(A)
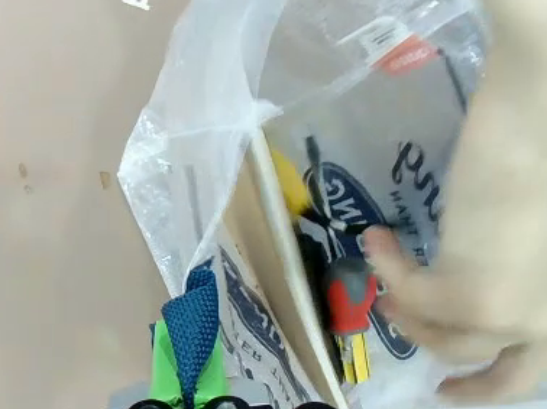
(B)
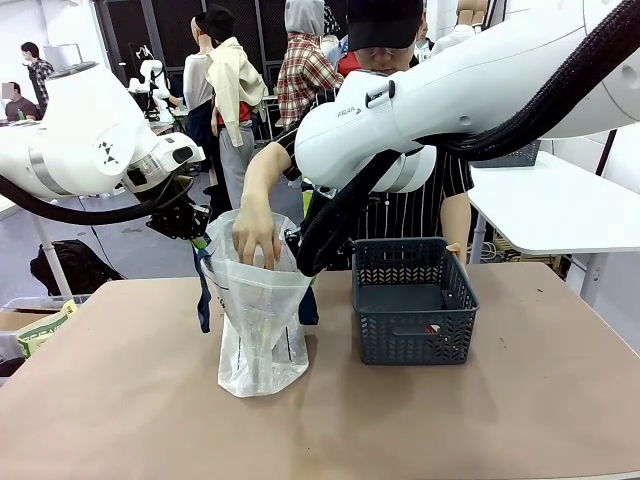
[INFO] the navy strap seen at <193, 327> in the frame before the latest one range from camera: 13.0 cm
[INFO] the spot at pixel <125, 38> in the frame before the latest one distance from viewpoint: 36.3 cm
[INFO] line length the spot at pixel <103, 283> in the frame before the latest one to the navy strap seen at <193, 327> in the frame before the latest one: 24.5 cm
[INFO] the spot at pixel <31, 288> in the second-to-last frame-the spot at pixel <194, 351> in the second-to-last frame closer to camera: the spot at pixel <194, 351> in the second-to-last frame
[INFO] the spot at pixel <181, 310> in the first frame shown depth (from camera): 13.2 cm
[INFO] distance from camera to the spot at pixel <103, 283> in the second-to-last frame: 35.3 cm
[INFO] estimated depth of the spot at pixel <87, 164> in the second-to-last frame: 35.3 cm
